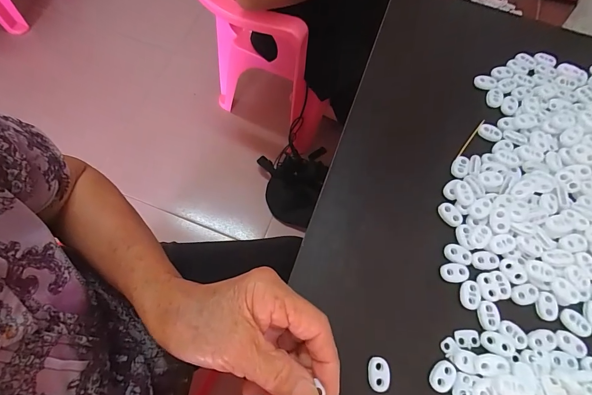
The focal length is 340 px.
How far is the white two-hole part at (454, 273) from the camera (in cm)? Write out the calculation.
Endpoints: (439, 273), (469, 273)
Physical span ≈ 2.5 cm
Span in the image = 469 − 439 = 30 px
Depth = focal length × physical span / span in the image = 340 × 2.5 / 30 = 28.3 cm
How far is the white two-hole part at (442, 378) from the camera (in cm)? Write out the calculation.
Endpoints: (442, 360), (442, 393)
Physical span ≈ 2.5 cm
Span in the image = 393 − 360 = 33 px
Depth = focal length × physical span / span in the image = 340 × 2.5 / 33 = 25.8 cm
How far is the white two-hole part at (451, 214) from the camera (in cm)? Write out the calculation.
Endpoints: (440, 204), (460, 225)
Physical span ≈ 2.5 cm
Span in the image = √((460 − 440)² + (225 − 204)²) = 29 px
Depth = focal length × physical span / span in the image = 340 × 2.5 / 29 = 29.3 cm
